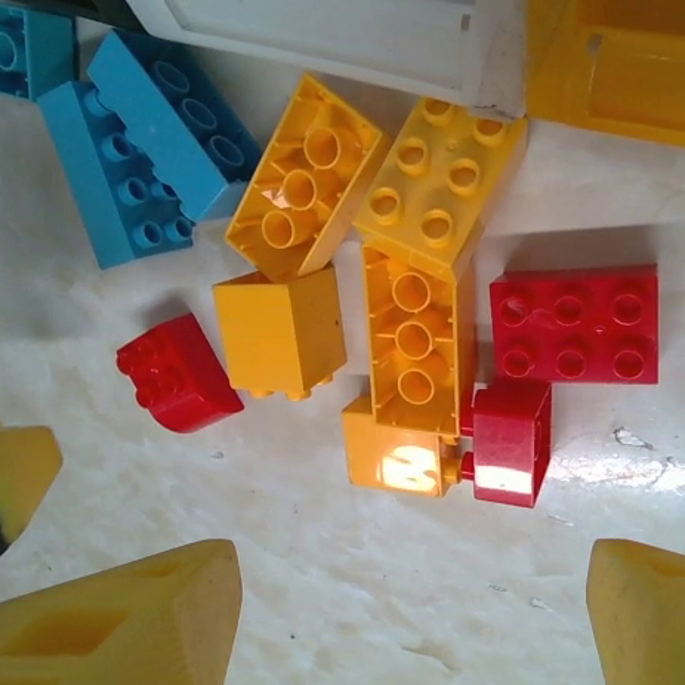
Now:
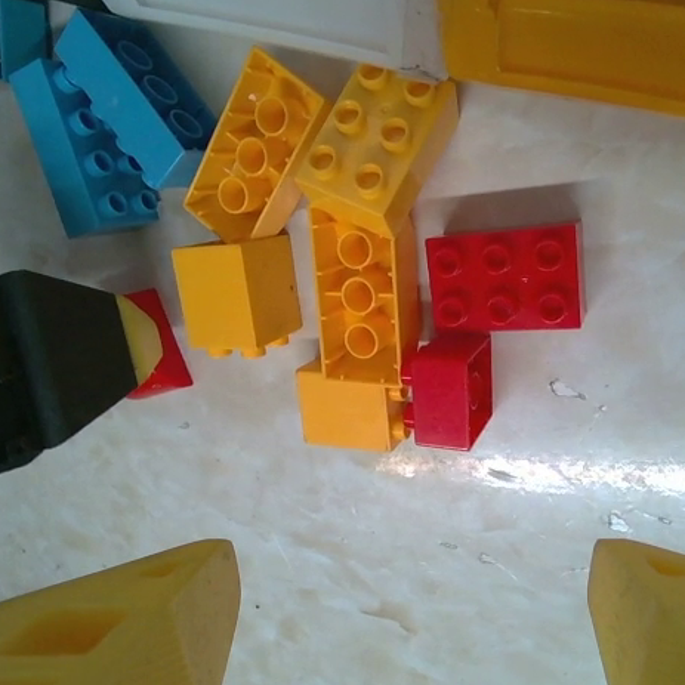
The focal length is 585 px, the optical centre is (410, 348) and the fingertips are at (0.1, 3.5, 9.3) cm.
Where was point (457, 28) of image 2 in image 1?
[548, 70]
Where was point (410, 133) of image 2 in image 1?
[481, 176]
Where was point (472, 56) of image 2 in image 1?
[559, 99]
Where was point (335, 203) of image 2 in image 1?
[393, 246]
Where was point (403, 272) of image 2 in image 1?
[462, 316]
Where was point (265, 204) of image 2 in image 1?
[314, 241]
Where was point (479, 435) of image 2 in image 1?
[540, 487]
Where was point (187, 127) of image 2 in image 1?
[227, 155]
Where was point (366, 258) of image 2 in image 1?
[424, 301]
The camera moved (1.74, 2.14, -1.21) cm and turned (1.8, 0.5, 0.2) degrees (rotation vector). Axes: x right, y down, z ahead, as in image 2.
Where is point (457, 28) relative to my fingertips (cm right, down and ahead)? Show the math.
Match in image 1: (548, 70)
Lens distortion: small
Without the rotation = (548, 70) rotated by (-1.8, -0.5, -0.2) degrees = (540, 92)
Disparity in x = 540 - 457 = 83 px
Pixels from centre = 540 - 410 = 130 px
Depth = (focal length × move right - pixels from centre × move ahead) / disparity = (585 × 1.74 - 130 × (-1.21)) / 83 = (1017.9 - (-157.3)) / 83 = 1175.2 / 83 = 14.2 cm
Right of the camera = (x - centre x) × depth / focal length = (457 - 410) × 14.2 / 585 = 1.1 cm
Down from the camera = (y - centre y) × depth / focal length = (28 - 348) × 14.2 / 585 = -7.8 cm
Offset = (right, down, depth) - fingertips = (1.1, -7.8, 14.2) - (0.1, 3.5, 9.3) = (1.0, -11.3, 4.9) cm
Is that point where the fingertips would close? no
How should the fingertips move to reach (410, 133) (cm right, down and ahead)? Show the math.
Match in image 1: (481, 176)
Lens distortion: small
Without the rotation = (481, 176) rotated by (-1.8, -0.5, -0.2) degrees = (475, 196)
Disparity in x = 475 - 410 = 65 px
Pixels from centre = 475 - 410 = 65 px
Depth = (focal length × move right - pixels from centre × move ahead) / disparity = (585 × 1.74 - 65 × (-1.21)) / 65 = (1017.9 - (-78.65)) / 65 = 1096.55 / 65 = 16.9 cm
Right of the camera = (x - centre x) × depth / focal length = (410 - 410) × 16.9 / 585 = 0.0 cm
Down from the camera = (y - centre y) × depth / focal length = (133 - 348) × 16.9 / 585 = -6.2 cm
Offset = (right, down, depth) - fingertips = (0.0, -6.2, 16.9) - (0.1, 3.5, 9.3) = (-0.1, -9.7, 7.6) cm
Is that point where the fingertips would close? no
